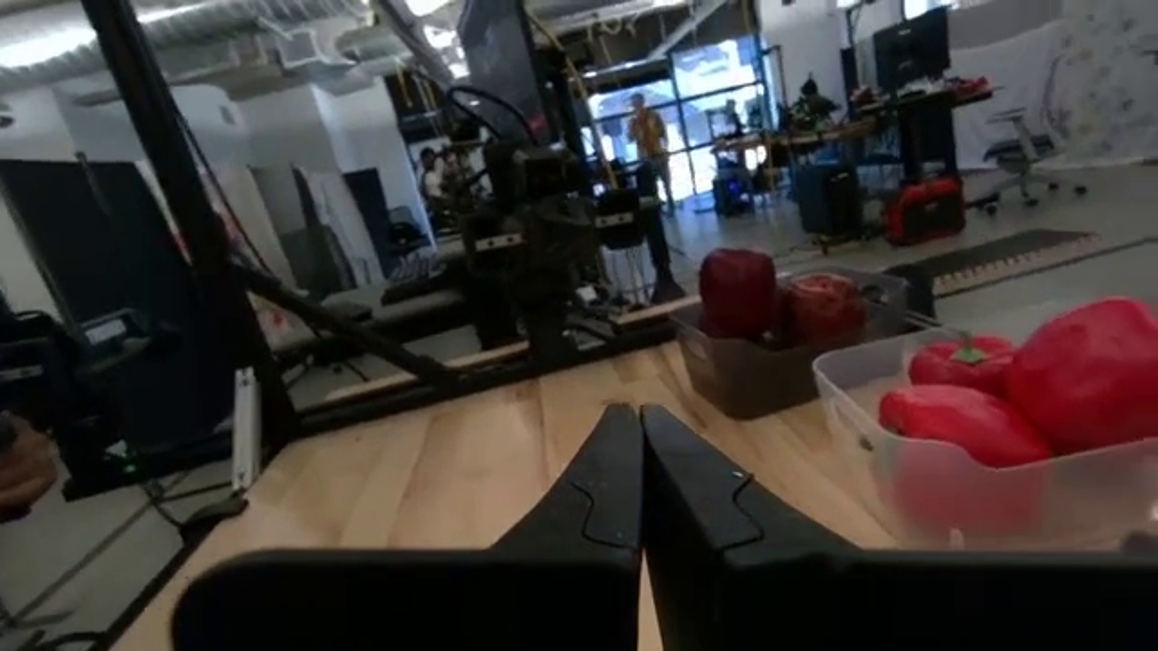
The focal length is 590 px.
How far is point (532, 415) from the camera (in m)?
0.651
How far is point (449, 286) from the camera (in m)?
1.147
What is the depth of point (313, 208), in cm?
499.5
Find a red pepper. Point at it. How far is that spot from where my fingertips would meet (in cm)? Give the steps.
Where the fingertips would meet: pixel (642, 429), depth: about 10.9 cm
Red pepper: pixel (1082, 369), depth: about 29.4 cm
Forward = object depth - fingertip depth = 29.4 - 10.9 = 18.5 cm
Right of the fingertips: about 24.1 cm
Down from the fingertips: about 0.2 cm
Straight-line distance = sqrt(forward^2 + right^2 + down^2) = sqrt(18.5^2 + 24.1^2 + 0.2^2) = 30.4 cm
